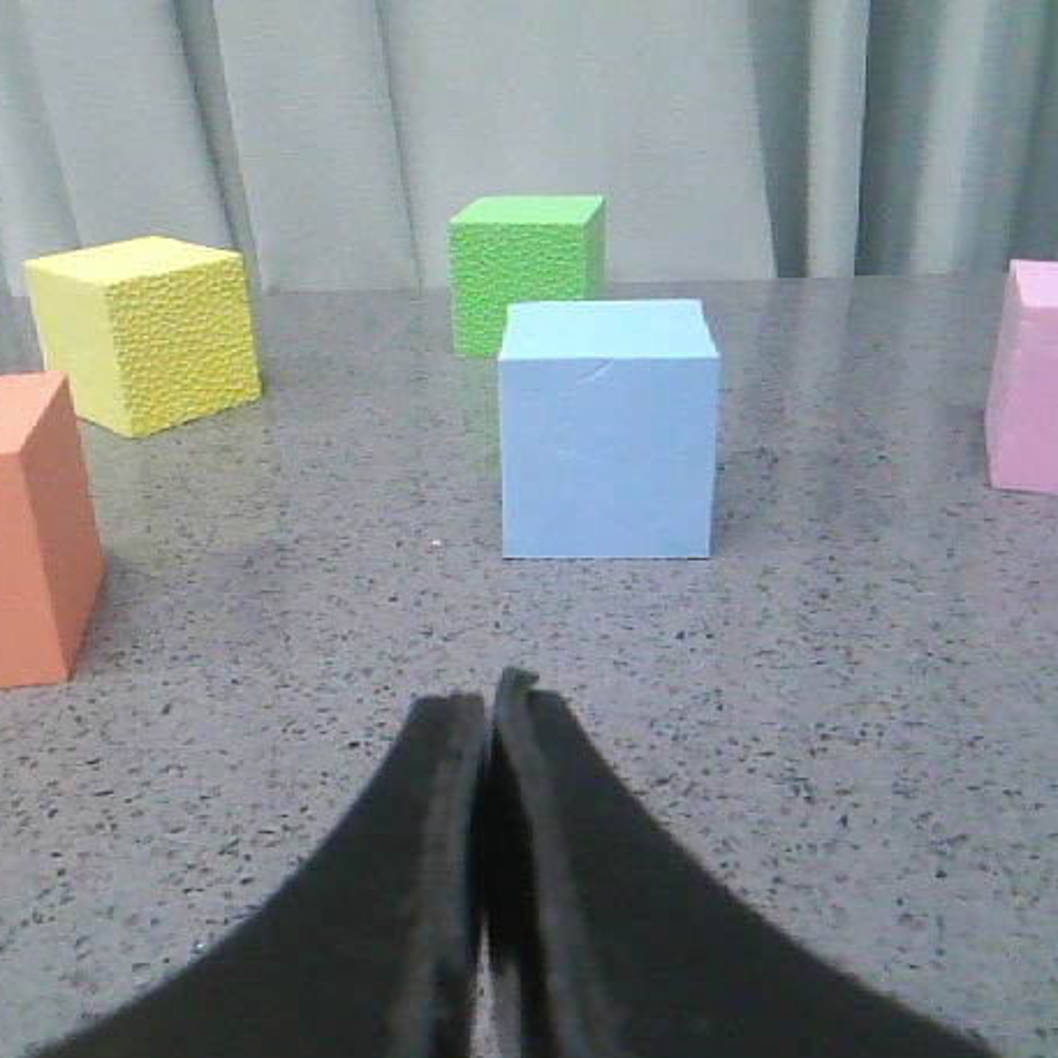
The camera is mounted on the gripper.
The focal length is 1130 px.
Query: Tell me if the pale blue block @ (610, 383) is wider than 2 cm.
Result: yes
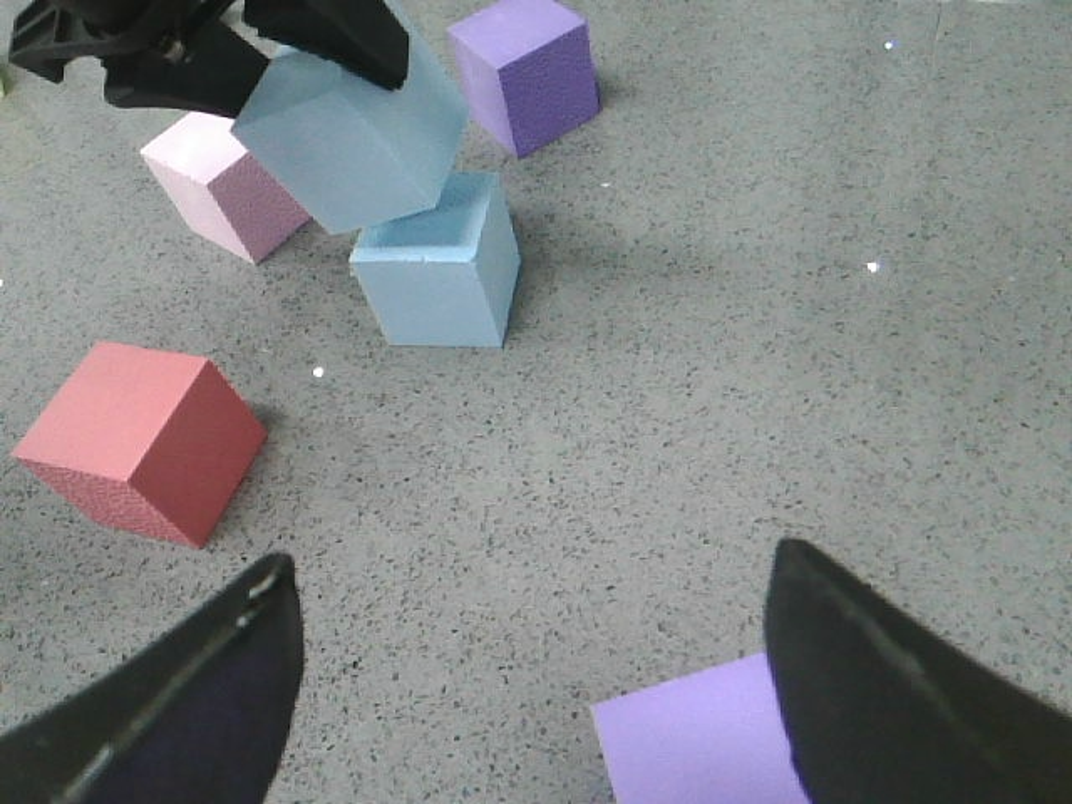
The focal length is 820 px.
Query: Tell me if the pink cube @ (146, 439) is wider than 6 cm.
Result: yes
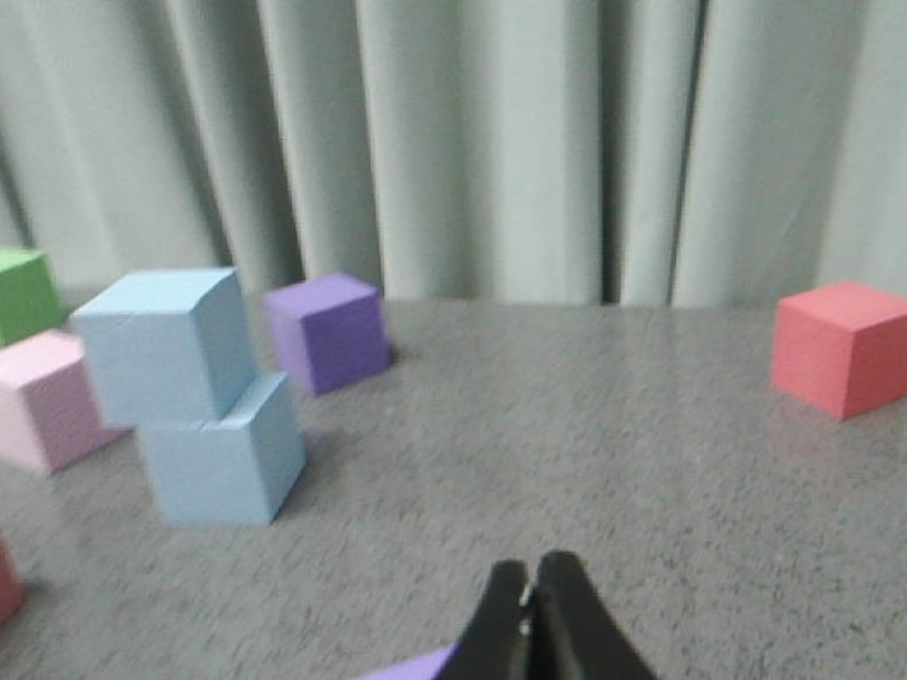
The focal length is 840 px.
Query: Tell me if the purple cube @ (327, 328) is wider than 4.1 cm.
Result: yes
